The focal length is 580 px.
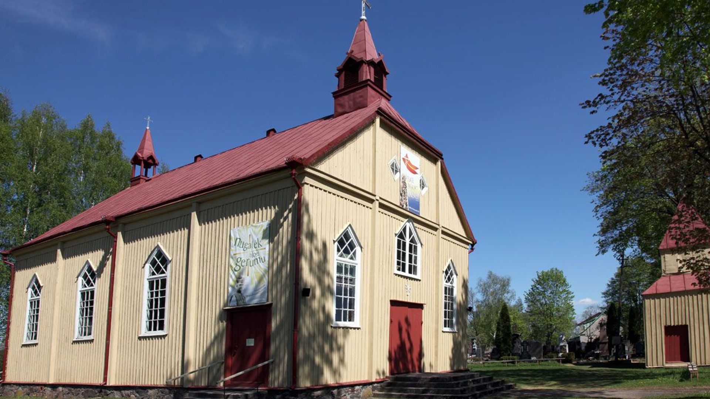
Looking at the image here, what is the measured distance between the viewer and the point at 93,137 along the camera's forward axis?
37438 millimetres

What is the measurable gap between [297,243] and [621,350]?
3945 cm

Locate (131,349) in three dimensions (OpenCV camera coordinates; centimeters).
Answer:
(-669, 449, 1739)

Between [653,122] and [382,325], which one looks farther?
[653,122]

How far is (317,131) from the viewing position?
17.3m

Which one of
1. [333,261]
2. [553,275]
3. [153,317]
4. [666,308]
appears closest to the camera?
[333,261]

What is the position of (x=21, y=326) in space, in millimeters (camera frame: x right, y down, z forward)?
(-12994, 4937, 22688)

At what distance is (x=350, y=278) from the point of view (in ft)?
48.2

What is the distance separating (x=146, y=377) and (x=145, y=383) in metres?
0.17

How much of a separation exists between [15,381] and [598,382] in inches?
828

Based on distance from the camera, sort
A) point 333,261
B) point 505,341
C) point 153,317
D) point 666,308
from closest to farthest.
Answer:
point 333,261
point 153,317
point 666,308
point 505,341

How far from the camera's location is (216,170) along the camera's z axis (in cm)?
1808

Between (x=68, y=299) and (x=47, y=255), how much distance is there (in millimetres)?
2867

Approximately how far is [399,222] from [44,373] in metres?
13.9

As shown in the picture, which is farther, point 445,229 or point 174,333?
point 445,229

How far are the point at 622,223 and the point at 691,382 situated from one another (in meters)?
17.4

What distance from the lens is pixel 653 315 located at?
2539 cm

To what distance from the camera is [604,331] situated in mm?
61906

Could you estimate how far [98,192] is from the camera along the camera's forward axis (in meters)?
35.8

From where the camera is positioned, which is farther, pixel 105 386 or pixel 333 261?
pixel 105 386

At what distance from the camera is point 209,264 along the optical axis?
50.5 ft

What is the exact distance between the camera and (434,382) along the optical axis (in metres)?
14.9

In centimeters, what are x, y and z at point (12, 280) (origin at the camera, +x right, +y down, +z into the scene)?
(-1421, 336, 2411)
